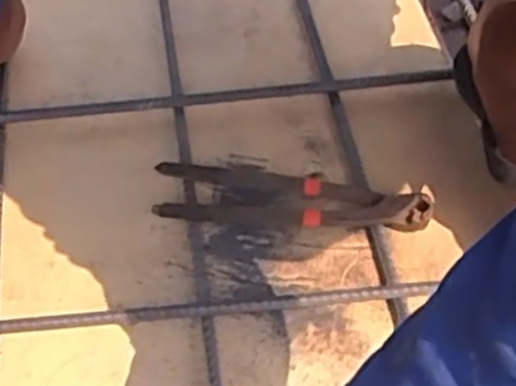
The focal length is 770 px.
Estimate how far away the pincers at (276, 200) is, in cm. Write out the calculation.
Opposite edges: (153, 205), (429, 221)
Real size ≈ 23.0 cm
Apparent size = √((429 − 153)² + (221 − 205)²) = 276 px
Depth = focal length × real size ÷ apparent size = 770 × 23.0 ÷ 276 = 64.2 cm
